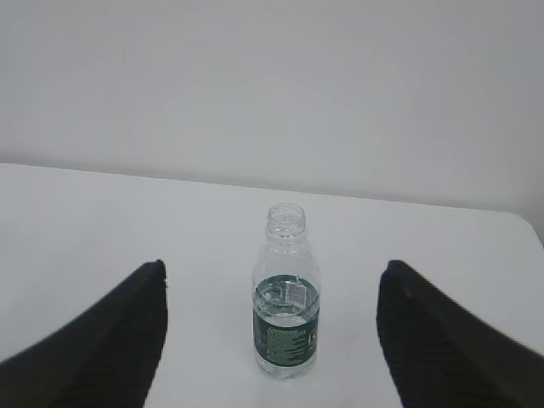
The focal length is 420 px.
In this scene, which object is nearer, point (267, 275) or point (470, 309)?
point (267, 275)

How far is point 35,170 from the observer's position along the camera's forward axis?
697mm

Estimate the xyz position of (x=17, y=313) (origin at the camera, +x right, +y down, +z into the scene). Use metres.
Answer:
(-0.278, 0.135, 0.456)

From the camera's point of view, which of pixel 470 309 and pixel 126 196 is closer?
pixel 470 309

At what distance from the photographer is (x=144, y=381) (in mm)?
98

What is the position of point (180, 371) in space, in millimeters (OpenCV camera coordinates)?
(-89, 174, 399)

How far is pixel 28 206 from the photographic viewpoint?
2.025 ft

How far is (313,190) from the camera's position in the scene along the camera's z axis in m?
0.68

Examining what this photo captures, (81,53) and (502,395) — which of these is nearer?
(502,395)

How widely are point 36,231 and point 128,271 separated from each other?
163 millimetres

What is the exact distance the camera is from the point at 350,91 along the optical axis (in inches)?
22.55

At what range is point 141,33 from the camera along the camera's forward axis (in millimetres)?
576

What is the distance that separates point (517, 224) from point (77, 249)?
0.59 meters

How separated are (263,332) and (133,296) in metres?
0.28

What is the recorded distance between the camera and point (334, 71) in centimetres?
56.1

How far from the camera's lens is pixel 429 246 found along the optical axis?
543 millimetres

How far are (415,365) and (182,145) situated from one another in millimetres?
613

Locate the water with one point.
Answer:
(288, 299)
